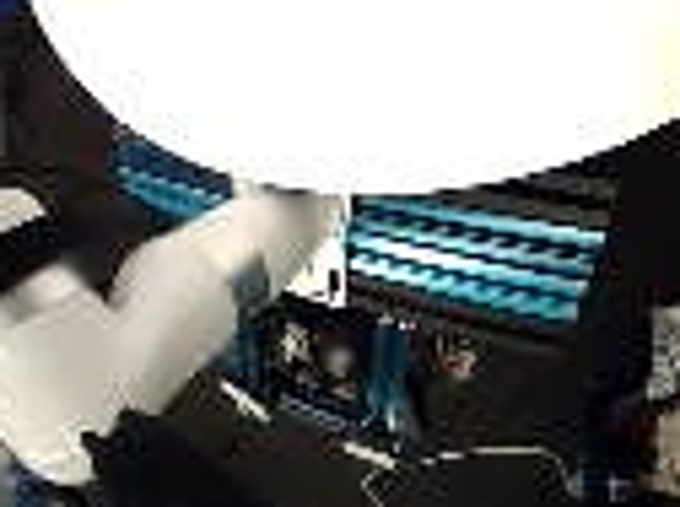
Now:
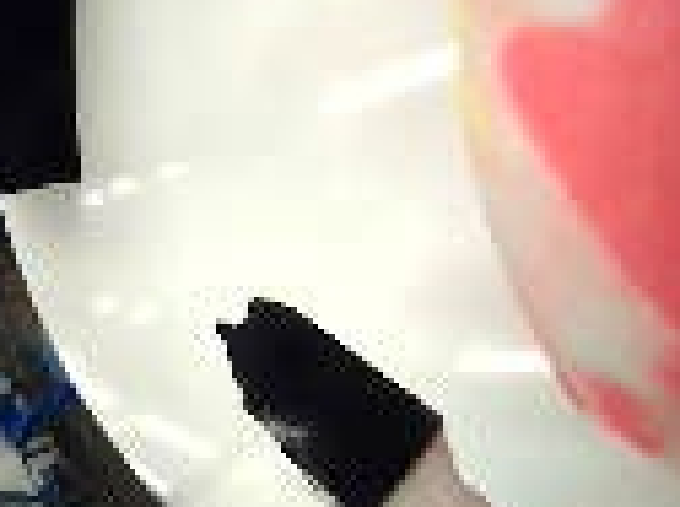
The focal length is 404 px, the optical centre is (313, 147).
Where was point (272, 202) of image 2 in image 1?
out of view
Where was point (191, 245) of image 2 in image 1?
out of view
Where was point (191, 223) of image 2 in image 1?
out of view
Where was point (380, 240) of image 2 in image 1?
out of view
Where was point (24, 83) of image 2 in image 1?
out of view
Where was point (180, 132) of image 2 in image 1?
out of view
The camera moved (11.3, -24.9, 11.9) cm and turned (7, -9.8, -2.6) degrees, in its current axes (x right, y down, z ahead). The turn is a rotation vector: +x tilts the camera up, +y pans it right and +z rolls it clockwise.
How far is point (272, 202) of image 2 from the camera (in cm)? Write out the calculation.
Match in image 1: out of view, so can't triangulate
Depth by eye ≈ 14.1 cm
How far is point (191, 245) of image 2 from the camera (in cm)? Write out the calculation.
Match in image 1: out of view, so can't triangulate
Depth by eye ≈ 17.7 cm
